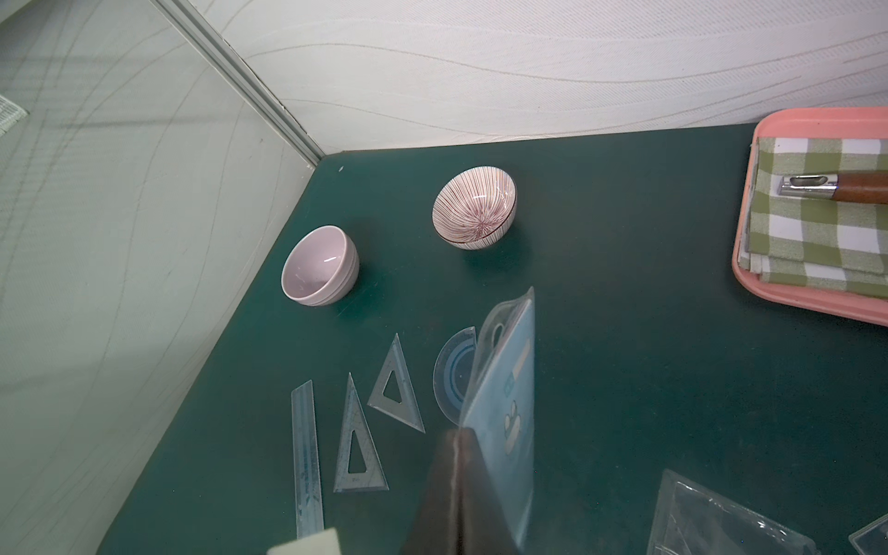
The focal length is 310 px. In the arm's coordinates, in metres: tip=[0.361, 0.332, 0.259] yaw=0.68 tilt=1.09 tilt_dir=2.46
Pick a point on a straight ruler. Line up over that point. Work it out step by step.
Straight ruler: pixel (305, 457)
Spot straight below the gripper: (558, 479)
Gap right in the image ~ -0.297 m
Gap up in the image ~ 0.023 m
Image right, in the arm's axes = (cos(yaw), sin(yaw)) = (cos(0.68), sin(0.68)) = (0.778, 0.629)
Image up, in the arm's axes = (-sin(yaw), cos(yaw)) = (-0.629, 0.778)
Move = gap right * image right + gap up * image up = -0.297 * (0.778, 0.629) + 0.023 * (-0.629, 0.778) = (-0.246, -0.169) m
Goal = tip + move = (0.361, 0.332) + (-0.246, -0.169) = (0.115, 0.163) m
Distance to move = sqrt((-0.246)**2 + (-0.169)**2) = 0.298 m
Lined up before the move (within 0.02 m)? 0.298 >= 0.02, so no
